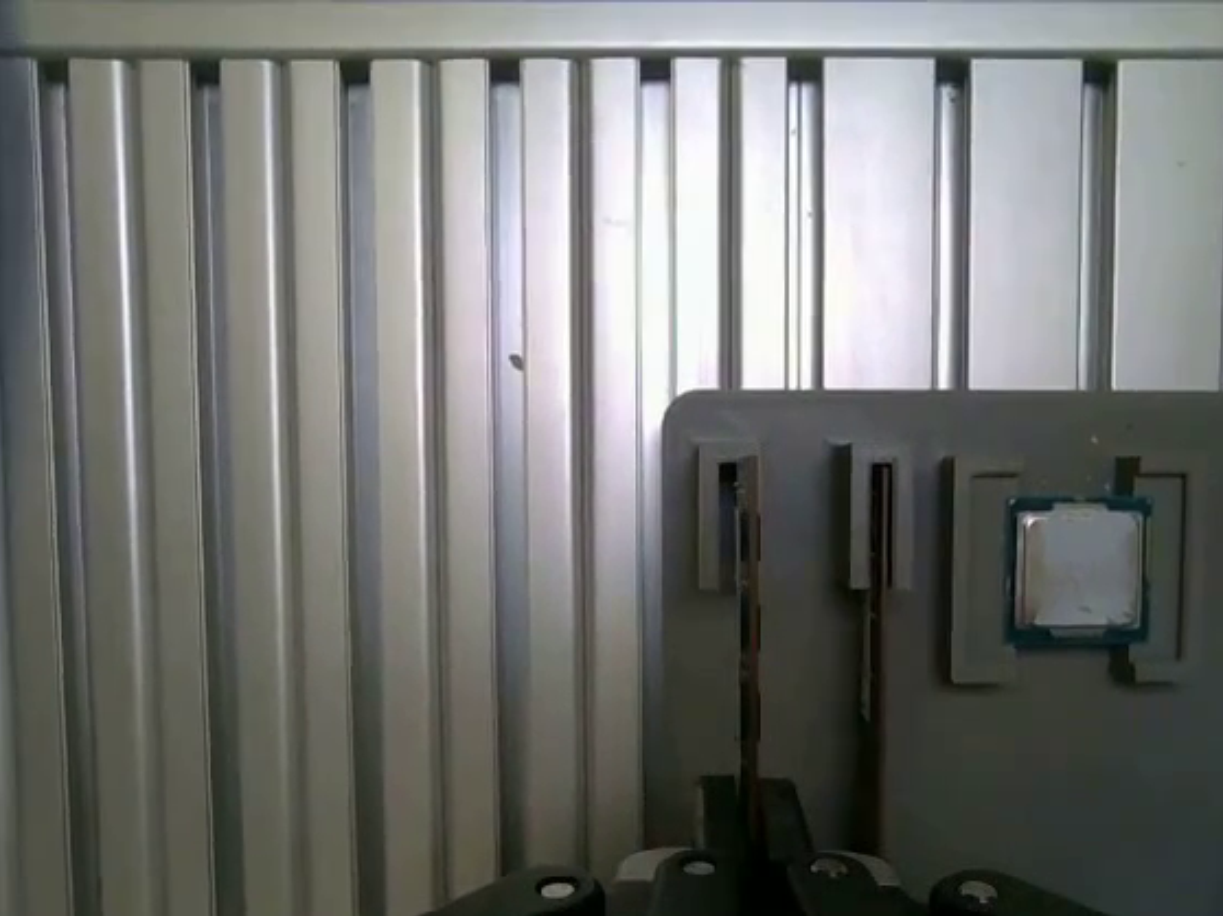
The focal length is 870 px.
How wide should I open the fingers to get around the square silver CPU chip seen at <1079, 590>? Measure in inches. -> ~1.3 inches
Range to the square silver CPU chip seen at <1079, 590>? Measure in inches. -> ~8.5 inches
